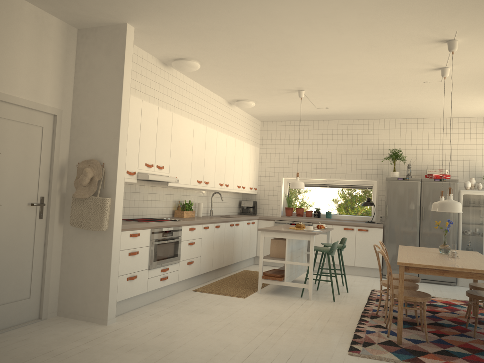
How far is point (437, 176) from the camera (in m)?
7.233
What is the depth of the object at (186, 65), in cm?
518.7
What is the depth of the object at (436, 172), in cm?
728.2
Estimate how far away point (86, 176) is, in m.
3.980
